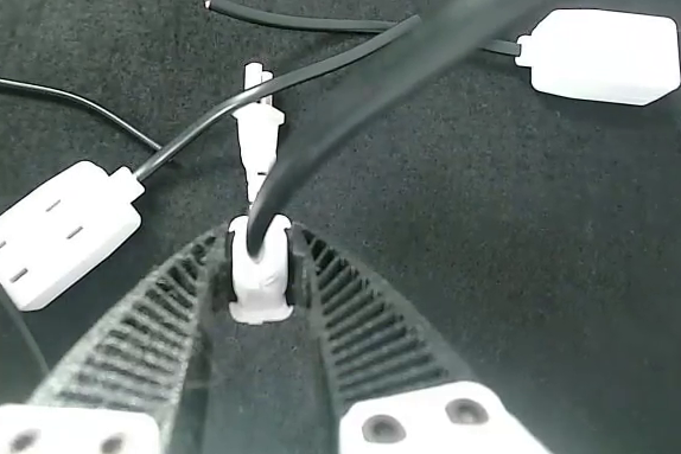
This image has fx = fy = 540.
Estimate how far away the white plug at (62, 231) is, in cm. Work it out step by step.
Physical size: about 3.2 cm
Edge pixels: (32, 192), (92, 268)
Size in the image = sqrt((92 - 32)^2 + (268 - 192)^2) = 97 px
Depth = focal length * physical size / size in the image = 540 * 3.2 / 97 = 17.8 cm
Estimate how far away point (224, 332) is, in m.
0.19
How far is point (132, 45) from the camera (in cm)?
21.3
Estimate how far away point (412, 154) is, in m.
0.20
